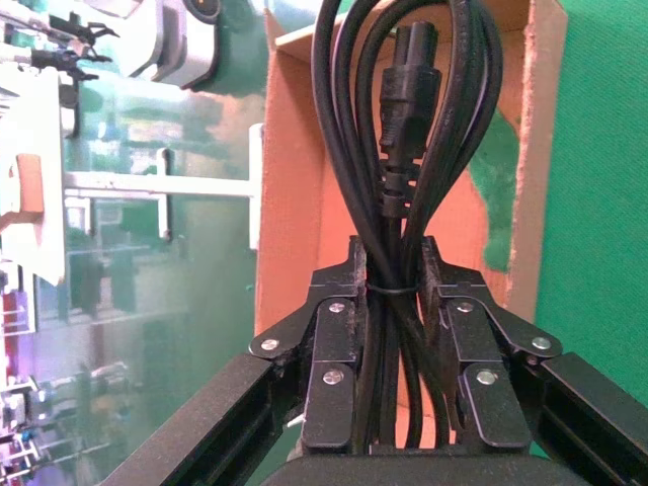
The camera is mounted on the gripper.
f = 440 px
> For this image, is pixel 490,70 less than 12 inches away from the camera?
Yes.
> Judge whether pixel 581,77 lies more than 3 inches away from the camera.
Yes.
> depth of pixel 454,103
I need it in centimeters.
12.7 centimeters.
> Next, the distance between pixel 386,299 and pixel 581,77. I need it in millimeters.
152 millimeters.
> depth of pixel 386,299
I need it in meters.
0.148 meters.
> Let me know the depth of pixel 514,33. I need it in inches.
9.2 inches.
